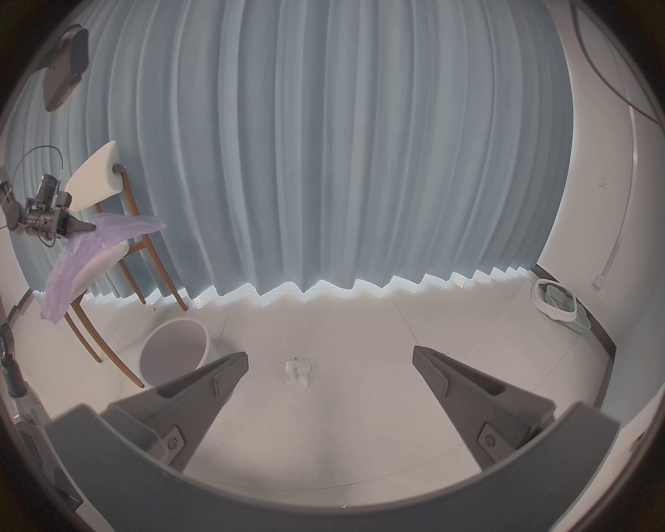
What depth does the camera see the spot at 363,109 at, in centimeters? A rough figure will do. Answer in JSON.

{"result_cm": 44}

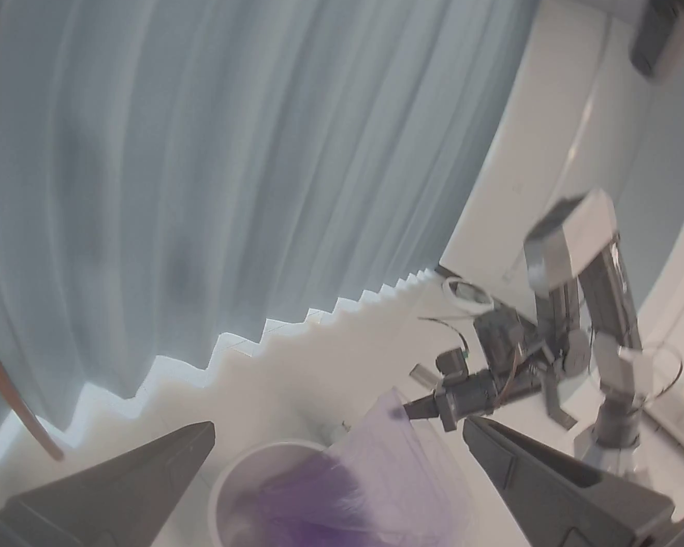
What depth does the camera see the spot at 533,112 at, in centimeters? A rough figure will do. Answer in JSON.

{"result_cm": 147}

